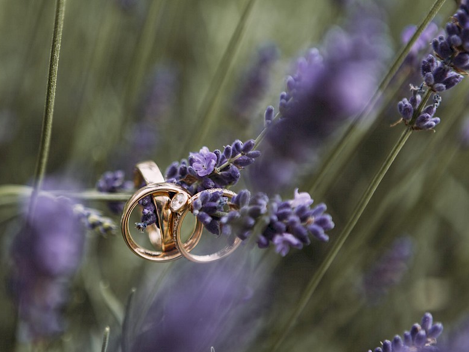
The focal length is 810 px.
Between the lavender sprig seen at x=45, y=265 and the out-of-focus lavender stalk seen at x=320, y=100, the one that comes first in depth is the out-of-focus lavender stalk.
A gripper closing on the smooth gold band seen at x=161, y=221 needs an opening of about 2 cm.
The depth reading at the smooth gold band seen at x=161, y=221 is 18 cm.
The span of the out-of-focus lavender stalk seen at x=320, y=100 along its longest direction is 5 cm.
